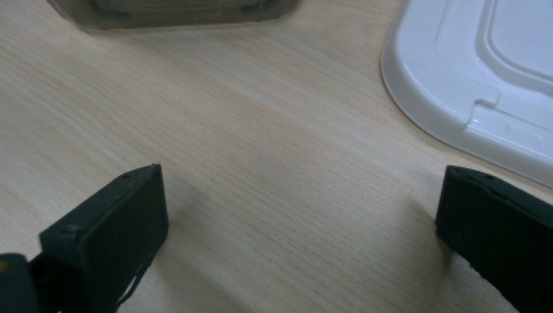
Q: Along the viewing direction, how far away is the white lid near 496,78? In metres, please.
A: 0.117 m
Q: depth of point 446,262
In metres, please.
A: 0.091 m
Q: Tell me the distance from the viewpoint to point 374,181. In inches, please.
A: 4.1 in
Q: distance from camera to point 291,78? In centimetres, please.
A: 12.6 cm
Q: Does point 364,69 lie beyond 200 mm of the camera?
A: no
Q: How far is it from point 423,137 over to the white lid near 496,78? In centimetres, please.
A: 4.2 cm
